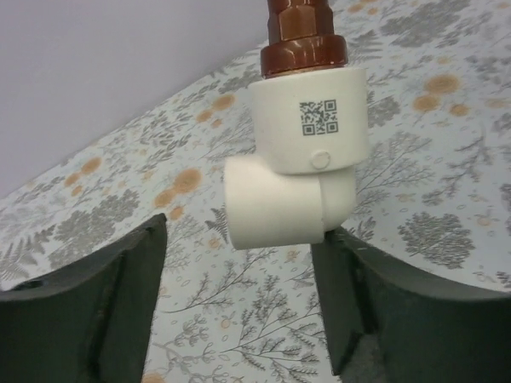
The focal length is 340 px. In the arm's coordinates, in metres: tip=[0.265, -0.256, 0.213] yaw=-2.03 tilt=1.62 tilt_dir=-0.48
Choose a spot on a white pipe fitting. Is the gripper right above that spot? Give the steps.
White pipe fitting: at (290, 191)
Going straight down, the gripper lands at: (317, 353)
Gap right in the picture ≈ 0.030 m (as if seen from straight overhead; perspective puts the point's pixel left of the landing spot)
Gap up in the picture ≈ -0.020 m (as if seen from straight overhead; perspective puts the point's pixel above the landing spot)
Picture right, in the arm's axes = (cos(yaw), sin(yaw)) = (cos(-2.03), sin(-2.03)) = (-0.443, -0.896)
Picture up, in the arm's axes = (-sin(yaw), cos(yaw)) = (0.896, -0.443)
Move = gap right × picture right + gap up × picture up = 0.030 × (-0.443, -0.896) + (-0.020) × (0.896, -0.443) = (-0.031, -0.018) m
New position = tip + move = (0.265, -0.256) + (-0.031, -0.018) = (0.234, -0.274) m
Length of the move = √((-0.031)² + (-0.018)²) = 0.036 m
Lined up (within 0.02 m)? 0.036 ≥ 0.02, so no
